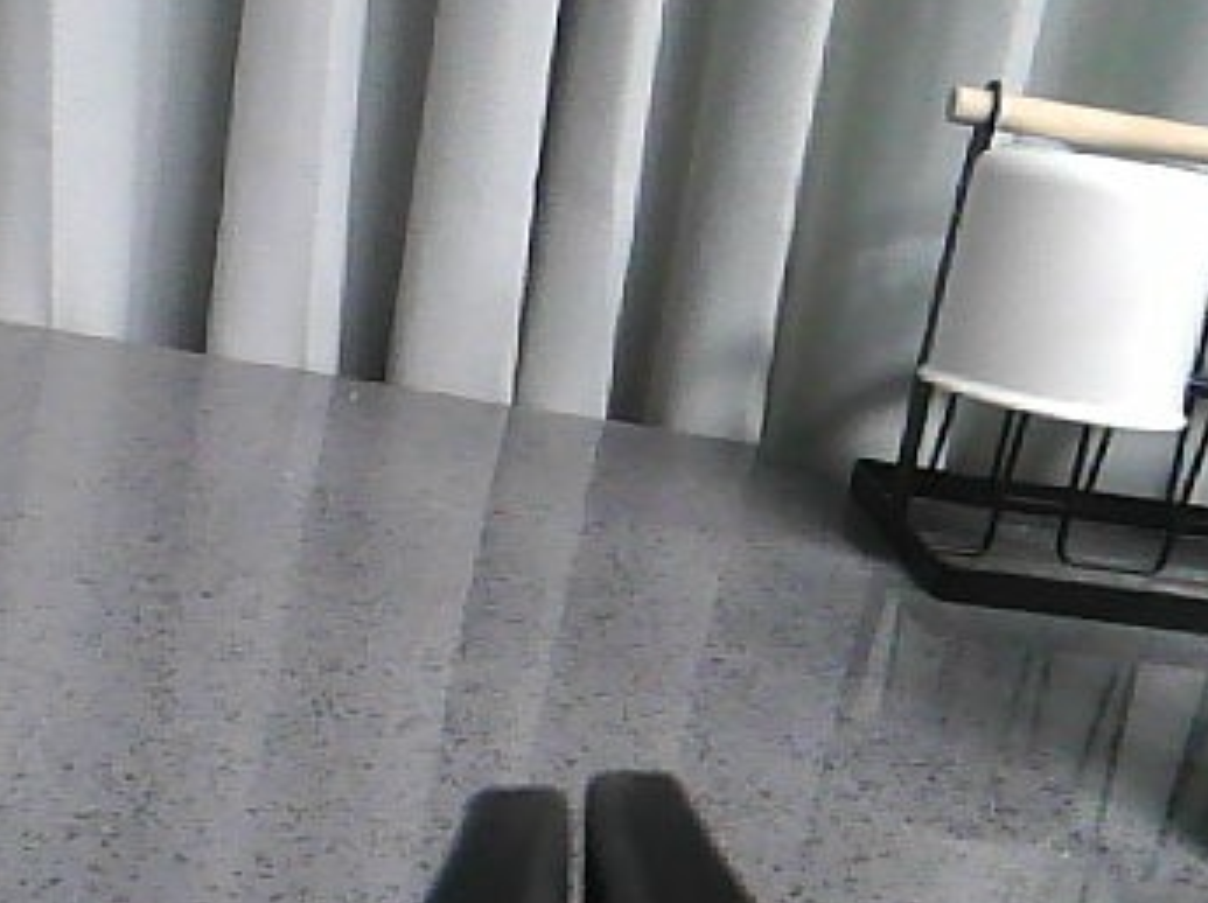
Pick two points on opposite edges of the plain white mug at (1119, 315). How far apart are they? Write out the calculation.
Actual span ~ 9.0 cm
Edges: (1096, 426), (1151, 166)
Span in pixels = sqrt((1151 - 1096)**2 + (426 - 166)**2) = 266 px
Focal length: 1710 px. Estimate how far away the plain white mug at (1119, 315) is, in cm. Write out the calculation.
Depth = focal length * actual span / span in pixels = 1710 * 9.0 / 266 = 57.9 cm
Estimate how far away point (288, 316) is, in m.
0.783
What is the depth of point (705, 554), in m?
0.638
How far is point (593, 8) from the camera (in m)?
0.763
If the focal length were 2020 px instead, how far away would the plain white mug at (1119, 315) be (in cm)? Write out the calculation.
Depth = focal length * actual span / span in pixels = 2020 * 9.0 / 266 = 68.3 cm
